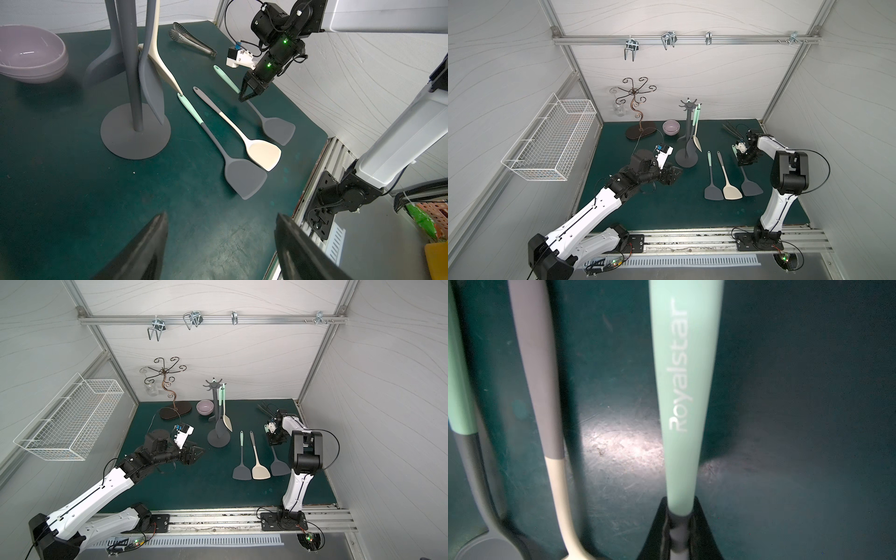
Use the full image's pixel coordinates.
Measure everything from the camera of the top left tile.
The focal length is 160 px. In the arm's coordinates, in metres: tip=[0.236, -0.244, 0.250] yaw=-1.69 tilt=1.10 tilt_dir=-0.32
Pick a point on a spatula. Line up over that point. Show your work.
Spatula: at (279, 129)
Spot straight below the gripper: (172, 240)
Error right in the picture: about 0.278 m
Error up in the picture: about 0.282 m
Picture right, in the arm's axes = (cos(yaw), sin(yaw)) = (cos(-1.69), sin(-1.69)) = (-0.119, -0.993)
Picture up, in the arm's axes = (-sin(yaw), cos(yaw)) = (0.993, -0.119)
Move = error right * picture right + error up * picture up = 0.278 * (-0.119, -0.993) + 0.282 * (0.993, -0.119) = (0.247, -0.310) m
New position = tip + move = (0.236, -0.244) + (0.247, -0.310) = (0.483, -0.554) m
Length of the move = sqrt(0.247^2 + (-0.310)^2) = 0.396 m
Already lined up (within 0.02 m)? 0.396 >= 0.02, so no
